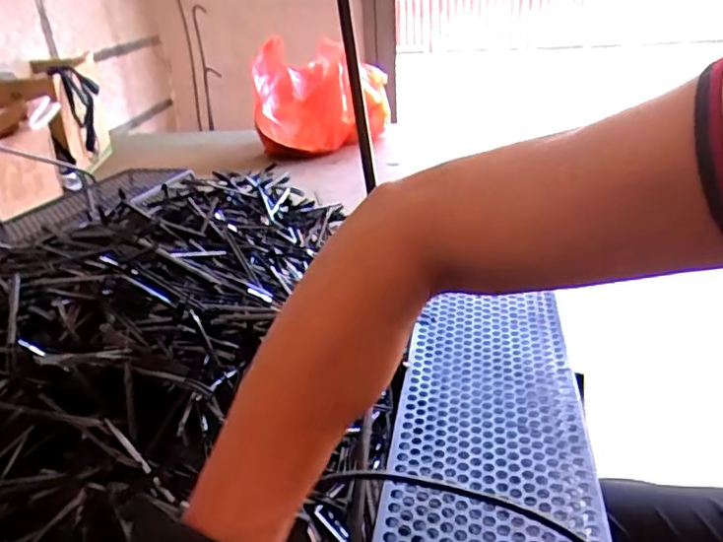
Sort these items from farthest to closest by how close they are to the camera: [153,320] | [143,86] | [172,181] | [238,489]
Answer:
[143,86]
[172,181]
[153,320]
[238,489]

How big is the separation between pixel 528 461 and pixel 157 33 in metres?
1.800

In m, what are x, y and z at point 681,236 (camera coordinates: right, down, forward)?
(0.140, -0.015, 0.269)

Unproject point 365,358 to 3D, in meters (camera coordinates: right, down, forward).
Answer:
(0.002, 0.043, 0.302)

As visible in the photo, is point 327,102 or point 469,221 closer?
point 469,221

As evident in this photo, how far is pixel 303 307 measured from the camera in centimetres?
29.0

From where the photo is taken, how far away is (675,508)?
1.821 ft

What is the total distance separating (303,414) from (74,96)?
3.792 feet

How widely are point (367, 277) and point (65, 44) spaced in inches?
58.78

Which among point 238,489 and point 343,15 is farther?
point 343,15

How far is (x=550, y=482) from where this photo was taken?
1.342 feet

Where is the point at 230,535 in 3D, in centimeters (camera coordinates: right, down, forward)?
(-5.9, 11.9, 27.7)

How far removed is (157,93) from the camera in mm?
1863

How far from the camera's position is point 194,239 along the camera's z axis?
1.939 ft

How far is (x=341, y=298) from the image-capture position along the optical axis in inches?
11.41

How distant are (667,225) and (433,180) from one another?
4.24 inches

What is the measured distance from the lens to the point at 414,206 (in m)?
0.301

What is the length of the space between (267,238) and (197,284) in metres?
0.155

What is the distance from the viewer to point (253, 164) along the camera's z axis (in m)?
1.415

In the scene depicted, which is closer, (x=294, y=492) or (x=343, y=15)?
(x=294, y=492)

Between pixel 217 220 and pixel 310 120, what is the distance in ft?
2.568

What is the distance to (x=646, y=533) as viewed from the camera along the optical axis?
546mm

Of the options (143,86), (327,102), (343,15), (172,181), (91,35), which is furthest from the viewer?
(143,86)
